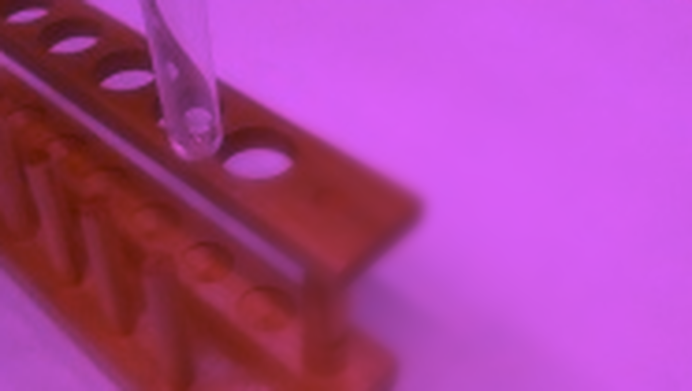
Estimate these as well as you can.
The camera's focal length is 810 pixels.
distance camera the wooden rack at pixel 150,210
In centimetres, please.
30.9 centimeters
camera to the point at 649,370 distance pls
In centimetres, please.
29.1 centimeters
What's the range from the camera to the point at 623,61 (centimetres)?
42.3 centimeters
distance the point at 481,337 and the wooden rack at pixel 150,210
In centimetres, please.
13.0 centimeters
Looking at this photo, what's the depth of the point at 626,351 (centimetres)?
29.5 centimeters
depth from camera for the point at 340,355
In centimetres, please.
25.7 centimeters
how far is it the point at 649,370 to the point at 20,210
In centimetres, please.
22.5 centimeters
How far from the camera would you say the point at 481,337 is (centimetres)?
29.6 centimeters
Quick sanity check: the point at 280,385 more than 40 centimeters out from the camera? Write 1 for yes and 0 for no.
0
